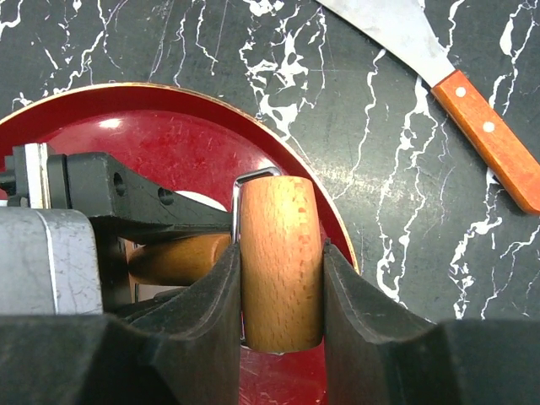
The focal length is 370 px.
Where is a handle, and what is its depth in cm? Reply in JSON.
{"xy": [532, 189], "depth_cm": 24.4}
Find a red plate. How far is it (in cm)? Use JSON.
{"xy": [184, 138], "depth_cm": 25.8}
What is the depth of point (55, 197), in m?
0.114
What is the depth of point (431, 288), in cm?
25.7
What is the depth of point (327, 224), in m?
0.242
